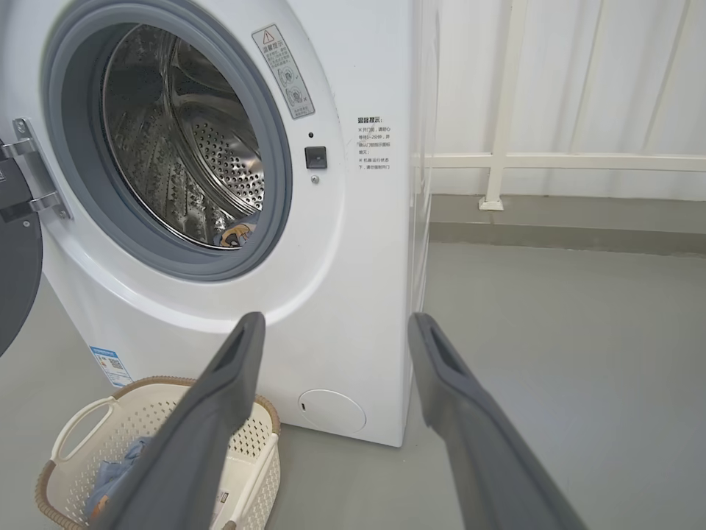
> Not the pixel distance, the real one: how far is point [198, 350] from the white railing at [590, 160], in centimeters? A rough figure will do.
109 centimeters
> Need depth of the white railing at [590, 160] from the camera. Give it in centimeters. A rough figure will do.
103 centimeters
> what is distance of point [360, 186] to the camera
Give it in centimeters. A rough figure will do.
34 centimeters
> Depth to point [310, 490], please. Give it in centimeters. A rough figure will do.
52 centimeters
